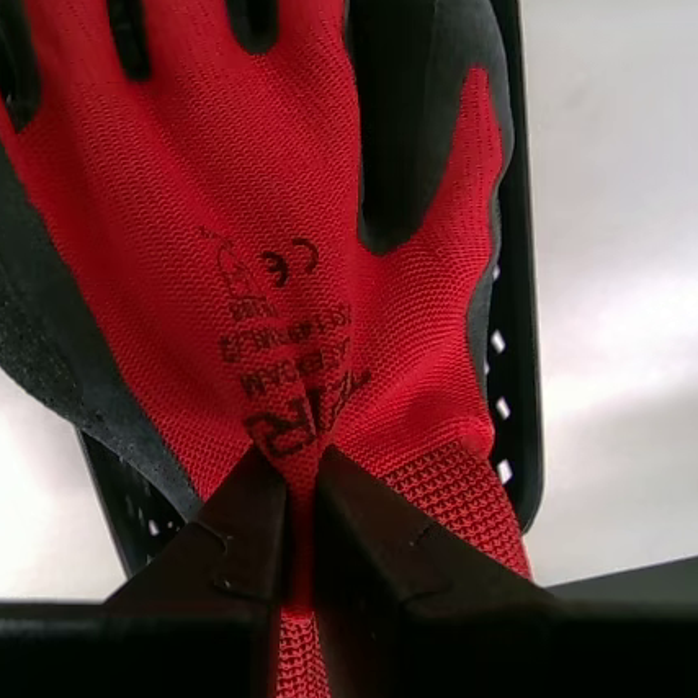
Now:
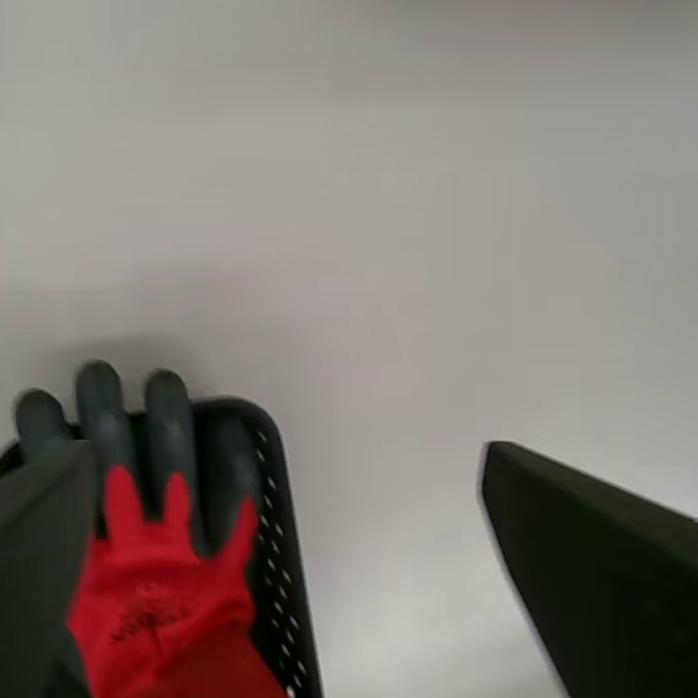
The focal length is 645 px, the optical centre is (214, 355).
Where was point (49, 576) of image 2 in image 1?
on the gripper
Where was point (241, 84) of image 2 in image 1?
out of view
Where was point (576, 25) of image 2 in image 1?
out of view
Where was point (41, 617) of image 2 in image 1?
on the gripper
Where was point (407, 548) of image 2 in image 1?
[683, 197]
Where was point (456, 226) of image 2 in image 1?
out of view
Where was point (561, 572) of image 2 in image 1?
on the gripper
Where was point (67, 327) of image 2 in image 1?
out of view
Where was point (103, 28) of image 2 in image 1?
out of view
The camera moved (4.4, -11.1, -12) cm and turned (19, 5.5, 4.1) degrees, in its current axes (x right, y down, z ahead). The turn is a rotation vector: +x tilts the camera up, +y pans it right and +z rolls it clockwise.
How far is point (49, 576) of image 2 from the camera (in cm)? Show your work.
Match in image 1: it moves with the camera, so can't triangulate
Depth: about 8.4 cm
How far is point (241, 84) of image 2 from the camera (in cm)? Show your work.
Match in image 1: out of view, so can't triangulate
Depth: about 40.7 cm
